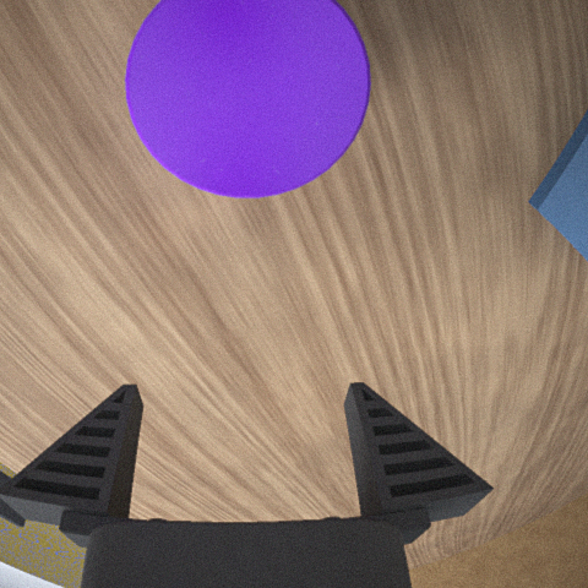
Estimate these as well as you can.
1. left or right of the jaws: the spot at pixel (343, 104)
Right
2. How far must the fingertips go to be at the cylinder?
8.6 centimeters
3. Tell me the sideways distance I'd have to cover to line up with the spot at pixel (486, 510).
Right 27.8 centimeters
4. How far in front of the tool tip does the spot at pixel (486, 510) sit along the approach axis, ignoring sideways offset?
4.5 centimeters
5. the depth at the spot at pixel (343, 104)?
7.0 centimeters
